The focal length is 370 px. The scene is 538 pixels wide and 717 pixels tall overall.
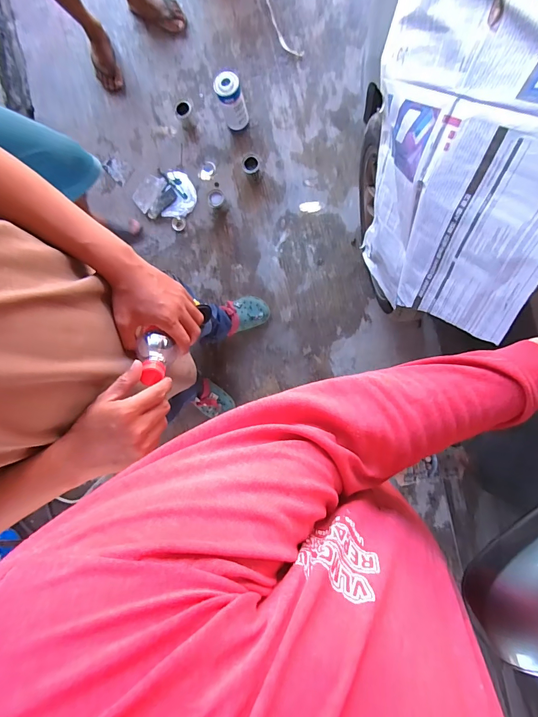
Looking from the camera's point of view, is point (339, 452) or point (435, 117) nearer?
point (339, 452)

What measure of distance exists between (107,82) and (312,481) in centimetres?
175.3

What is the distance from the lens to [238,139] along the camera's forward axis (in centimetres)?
139.5

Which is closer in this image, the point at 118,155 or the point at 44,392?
the point at 44,392

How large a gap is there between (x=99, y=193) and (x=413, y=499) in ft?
5.241

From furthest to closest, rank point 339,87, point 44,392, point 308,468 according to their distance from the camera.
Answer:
1. point 339,87
2. point 44,392
3. point 308,468

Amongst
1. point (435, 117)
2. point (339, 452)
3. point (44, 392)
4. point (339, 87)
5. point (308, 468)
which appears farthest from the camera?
point (339, 87)

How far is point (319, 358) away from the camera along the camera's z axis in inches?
54.20

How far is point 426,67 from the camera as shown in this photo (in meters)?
0.627

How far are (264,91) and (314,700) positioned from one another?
1.643 m

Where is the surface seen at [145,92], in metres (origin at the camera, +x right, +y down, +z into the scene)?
(-0.470, -1.011, 1.432)

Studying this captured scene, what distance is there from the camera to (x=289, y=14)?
1.357 m

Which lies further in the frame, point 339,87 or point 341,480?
point 339,87

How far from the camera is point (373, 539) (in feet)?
0.960

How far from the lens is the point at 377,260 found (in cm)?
90.8

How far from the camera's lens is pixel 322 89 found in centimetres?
134.4

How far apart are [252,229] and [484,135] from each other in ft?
3.106

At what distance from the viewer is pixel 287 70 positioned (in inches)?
53.38

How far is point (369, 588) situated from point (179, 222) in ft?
4.650

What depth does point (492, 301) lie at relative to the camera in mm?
561

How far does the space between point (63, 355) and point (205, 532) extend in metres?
0.289

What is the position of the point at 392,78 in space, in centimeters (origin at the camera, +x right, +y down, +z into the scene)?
(23.4, -52.8, 71.4)

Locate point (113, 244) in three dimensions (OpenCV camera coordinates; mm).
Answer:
(-190, -139, 459)
